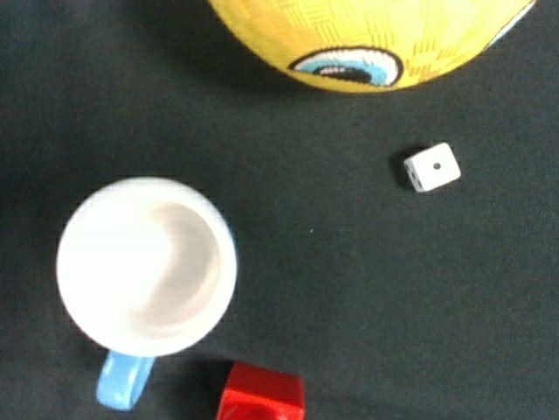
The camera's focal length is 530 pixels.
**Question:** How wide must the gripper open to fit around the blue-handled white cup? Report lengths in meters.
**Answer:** approximately 0.06 m

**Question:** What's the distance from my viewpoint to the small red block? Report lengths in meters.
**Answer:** approximately 0.20 m

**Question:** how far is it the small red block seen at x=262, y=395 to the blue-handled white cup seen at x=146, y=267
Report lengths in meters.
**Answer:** approximately 0.07 m

